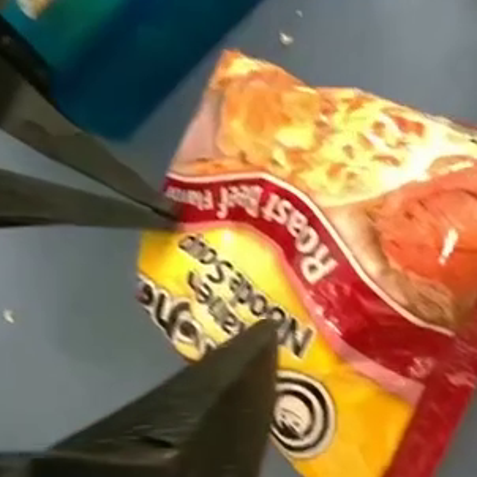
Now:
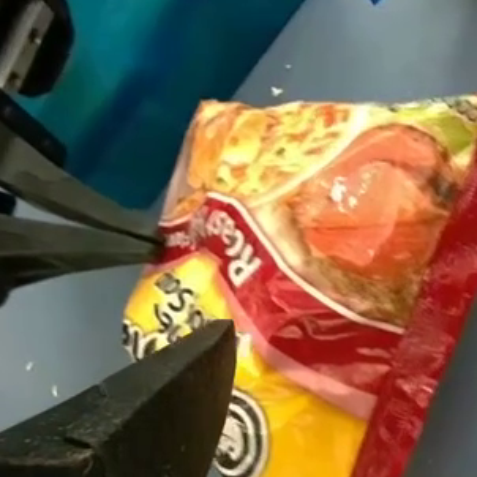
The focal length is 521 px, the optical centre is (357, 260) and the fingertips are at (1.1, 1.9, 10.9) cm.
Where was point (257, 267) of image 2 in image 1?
[332, 268]
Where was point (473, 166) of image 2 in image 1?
out of view
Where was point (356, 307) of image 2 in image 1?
[419, 313]
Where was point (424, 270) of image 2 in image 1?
out of view
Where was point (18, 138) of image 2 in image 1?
[21, 79]
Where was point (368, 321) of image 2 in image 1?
[428, 325]
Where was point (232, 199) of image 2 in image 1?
[297, 191]
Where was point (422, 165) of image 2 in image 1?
out of view
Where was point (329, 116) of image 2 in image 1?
[400, 123]
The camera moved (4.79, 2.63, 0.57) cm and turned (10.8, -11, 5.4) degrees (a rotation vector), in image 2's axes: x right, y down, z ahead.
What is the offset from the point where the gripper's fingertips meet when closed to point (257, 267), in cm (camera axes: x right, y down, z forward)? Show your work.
Match in image 1: (332, 268)
Lens distortion: small
Without the rotation = (332, 268) rotated by (-10.8, 11, -5.4) degrees = (439, 366)
Shift in x = 439 - 257 = 182 px
Pixels from centre = 439 - 357 = 82 px
Depth = (focal length * move right - pixels from centre * move ahead) / shift = (521 * 4.79 - 82 * 0.57) / 182 = (2495.59 - 46.74) / 182 = 2448.85 / 182 = 13.5 cm
Right of the camera = (x - centre x) * depth / focal length = (257 - 357) * 13.5 / 521 = -2.6 cm
Down from the camera = (y - centre y) * depth / focal length = (267 - 260) * 13.5 / 521 = 0.2 cm
Offset = (right, down, depth) - fingertips = (-2.6, 0.2, 13.5) - (1.1, 1.9, 10.9) = (-3.7, -1.7, 2.6) cm
Between the fingers? no
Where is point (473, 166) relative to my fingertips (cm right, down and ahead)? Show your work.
Match in image 1: out of view, so can't triangulate
Estimated depth: about 11.0 cm
Right of the camera = (x - centre x) * depth / focal length = (473 - 357) * 11.0 / 521 = 2.4 cm
Down from the camera = (y - centre y) * depth / focal length = (166 - 260) * 11.0 / 521 = -2.0 cm
Offset = (right, down, depth) - fingertips = (2.4, -2.0, 11.0) - (1.1, 1.9, 10.9) = (1.3, -3.9, 0.1) cm
Between the fingers? no
